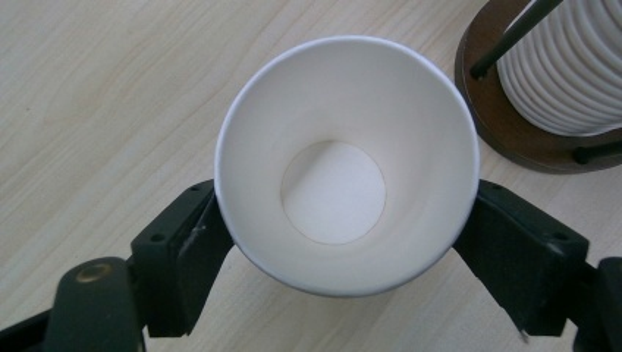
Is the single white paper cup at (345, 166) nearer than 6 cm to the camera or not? no
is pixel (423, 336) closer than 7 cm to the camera no
